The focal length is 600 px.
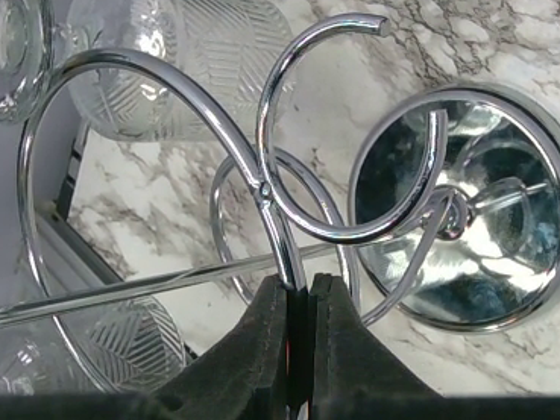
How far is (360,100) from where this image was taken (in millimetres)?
388

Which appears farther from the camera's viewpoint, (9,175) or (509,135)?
(9,175)

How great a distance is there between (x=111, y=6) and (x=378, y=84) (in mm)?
195

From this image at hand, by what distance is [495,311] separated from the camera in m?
0.32

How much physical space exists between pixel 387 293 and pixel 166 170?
0.25m

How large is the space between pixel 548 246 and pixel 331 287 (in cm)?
21.6

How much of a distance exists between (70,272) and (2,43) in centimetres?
47.3

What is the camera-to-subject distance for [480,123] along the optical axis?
31.7cm

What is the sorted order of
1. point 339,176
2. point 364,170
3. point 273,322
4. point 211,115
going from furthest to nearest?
point 339,176, point 364,170, point 211,115, point 273,322

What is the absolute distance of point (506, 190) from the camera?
0.31 m

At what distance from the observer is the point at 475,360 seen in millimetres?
355

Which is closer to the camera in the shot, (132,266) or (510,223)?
(510,223)

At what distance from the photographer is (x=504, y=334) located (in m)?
0.34

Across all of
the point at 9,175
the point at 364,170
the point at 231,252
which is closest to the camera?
the point at 364,170

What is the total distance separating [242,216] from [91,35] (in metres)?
0.26

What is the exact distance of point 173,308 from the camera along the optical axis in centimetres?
53.8

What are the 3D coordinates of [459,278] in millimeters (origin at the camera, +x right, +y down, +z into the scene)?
(102, 39, 332)

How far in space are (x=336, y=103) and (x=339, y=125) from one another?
0.047 ft

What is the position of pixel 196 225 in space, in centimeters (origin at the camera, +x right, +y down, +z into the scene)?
(-6.9, 1.3, 50.6)

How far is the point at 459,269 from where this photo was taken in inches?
13.07

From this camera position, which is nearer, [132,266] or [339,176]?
[339,176]

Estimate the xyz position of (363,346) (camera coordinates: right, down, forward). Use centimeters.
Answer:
(1.4, 2.2, 9.5)

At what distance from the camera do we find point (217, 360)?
3.64 inches
